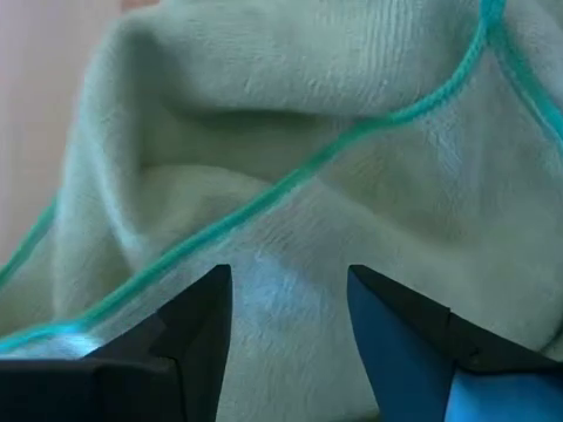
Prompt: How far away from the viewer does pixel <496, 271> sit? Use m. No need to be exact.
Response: around 0.14 metres

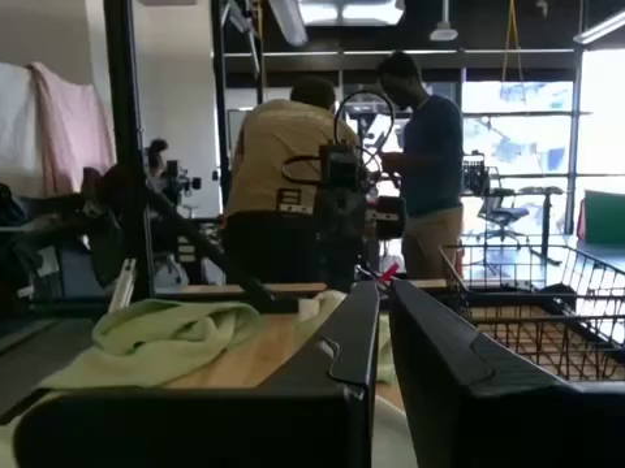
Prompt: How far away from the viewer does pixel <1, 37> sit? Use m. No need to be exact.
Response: around 2.81 metres

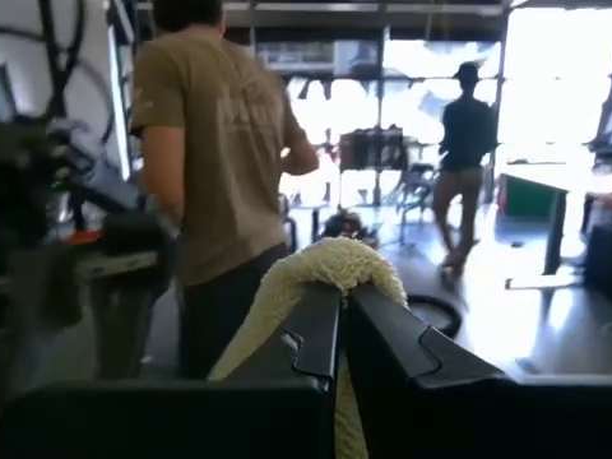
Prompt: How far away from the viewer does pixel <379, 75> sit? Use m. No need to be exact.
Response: around 4.24 metres

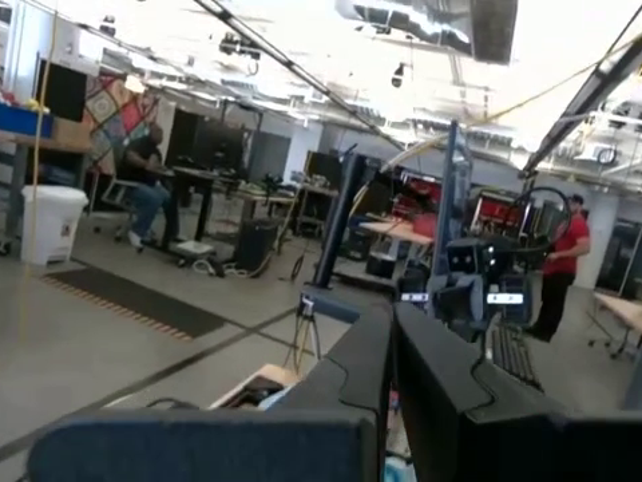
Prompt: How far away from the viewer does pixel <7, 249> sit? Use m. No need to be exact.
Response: around 3.91 metres

